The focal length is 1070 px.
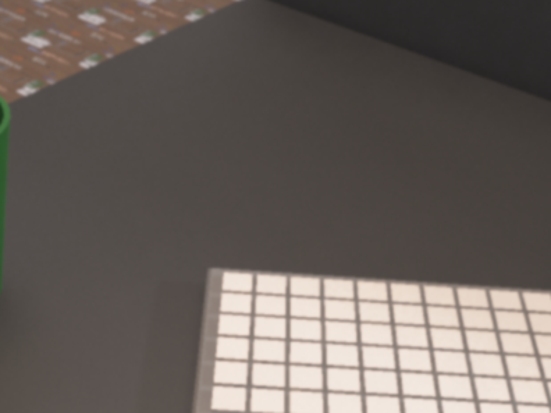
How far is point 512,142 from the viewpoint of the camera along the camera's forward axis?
0.791 m

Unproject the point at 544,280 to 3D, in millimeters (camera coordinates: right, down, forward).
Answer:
(164, 45, 648)

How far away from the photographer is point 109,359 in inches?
22.01

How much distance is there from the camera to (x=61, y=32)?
7.664 feet

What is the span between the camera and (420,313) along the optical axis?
58.3cm

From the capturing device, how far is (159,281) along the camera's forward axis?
61.9cm

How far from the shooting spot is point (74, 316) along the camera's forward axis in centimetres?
58.7

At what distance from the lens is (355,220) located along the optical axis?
0.688m

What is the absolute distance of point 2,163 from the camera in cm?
54.5
